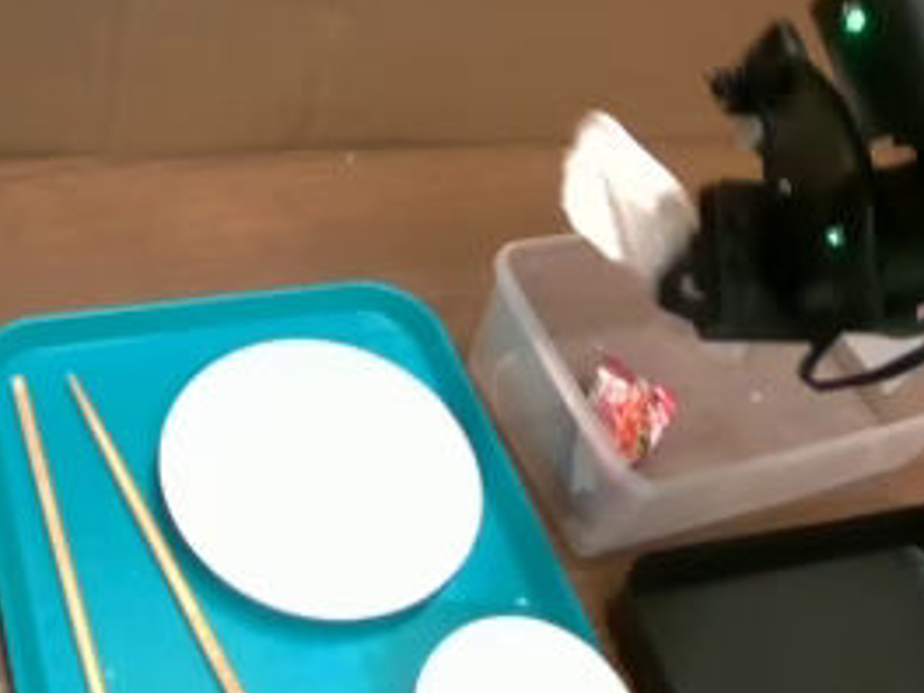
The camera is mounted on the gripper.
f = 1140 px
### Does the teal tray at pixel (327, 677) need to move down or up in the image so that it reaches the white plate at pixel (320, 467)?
up

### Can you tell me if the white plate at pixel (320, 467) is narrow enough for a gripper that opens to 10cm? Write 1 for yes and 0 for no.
0

